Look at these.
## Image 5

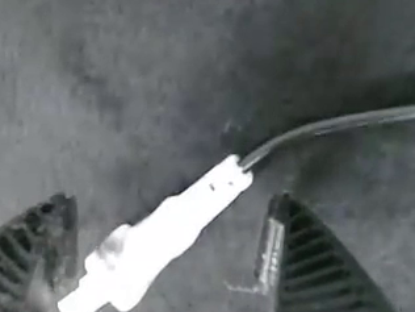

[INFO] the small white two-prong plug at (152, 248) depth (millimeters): 133
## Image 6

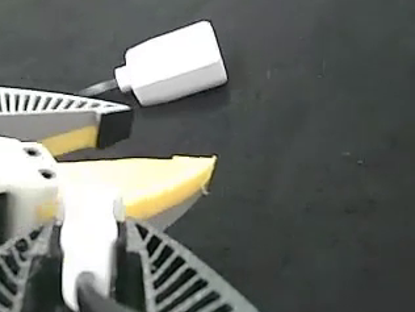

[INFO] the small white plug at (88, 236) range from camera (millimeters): 118
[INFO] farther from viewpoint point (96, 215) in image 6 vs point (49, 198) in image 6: point (49, 198) in image 6
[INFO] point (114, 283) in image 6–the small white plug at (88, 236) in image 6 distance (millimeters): 11
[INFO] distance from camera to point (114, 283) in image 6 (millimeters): 117
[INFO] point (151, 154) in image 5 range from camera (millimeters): 140
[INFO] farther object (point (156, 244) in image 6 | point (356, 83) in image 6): point (356, 83) in image 6
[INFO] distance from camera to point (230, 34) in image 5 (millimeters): 121
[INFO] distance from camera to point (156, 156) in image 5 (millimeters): 139
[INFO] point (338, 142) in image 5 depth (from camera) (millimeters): 124
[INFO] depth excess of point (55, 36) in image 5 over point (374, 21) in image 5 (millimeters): 23
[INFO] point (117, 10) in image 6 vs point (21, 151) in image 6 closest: point (21, 151) in image 6
